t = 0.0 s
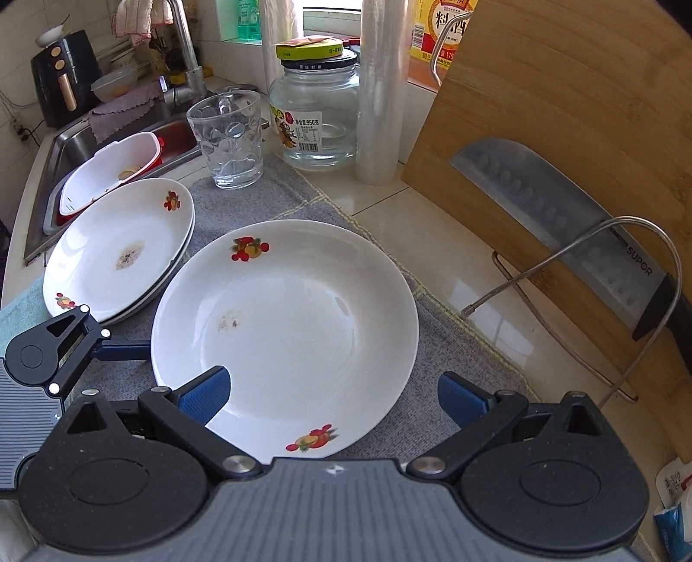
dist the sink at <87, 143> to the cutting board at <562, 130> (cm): 105
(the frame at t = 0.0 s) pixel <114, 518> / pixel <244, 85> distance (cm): 72
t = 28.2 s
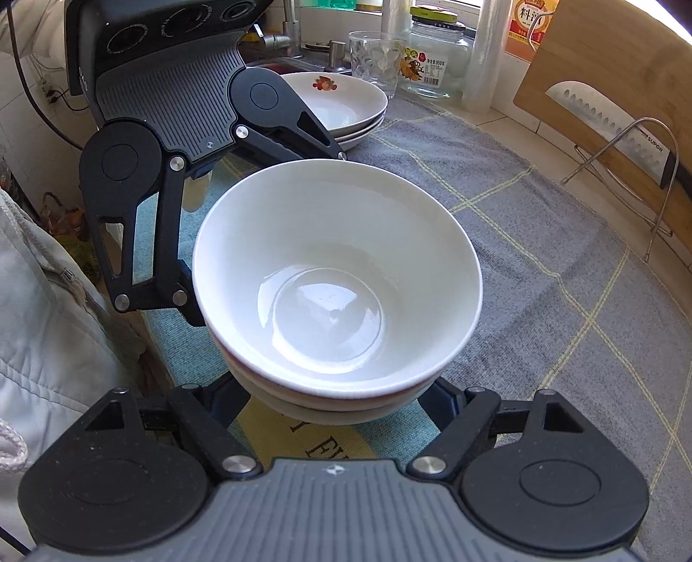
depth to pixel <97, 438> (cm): 5
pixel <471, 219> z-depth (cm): 26
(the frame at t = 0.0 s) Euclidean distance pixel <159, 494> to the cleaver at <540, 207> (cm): 23
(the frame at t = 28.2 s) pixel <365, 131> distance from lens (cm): 28
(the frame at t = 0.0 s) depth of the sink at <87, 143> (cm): 65
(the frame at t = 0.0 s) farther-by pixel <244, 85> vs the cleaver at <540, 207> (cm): 37
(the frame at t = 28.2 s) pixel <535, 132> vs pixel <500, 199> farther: pixel <535, 132>
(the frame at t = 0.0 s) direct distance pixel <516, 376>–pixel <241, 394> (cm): 20
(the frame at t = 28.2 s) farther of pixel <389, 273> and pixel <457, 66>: pixel <457, 66>
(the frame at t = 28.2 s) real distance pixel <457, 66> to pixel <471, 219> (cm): 30
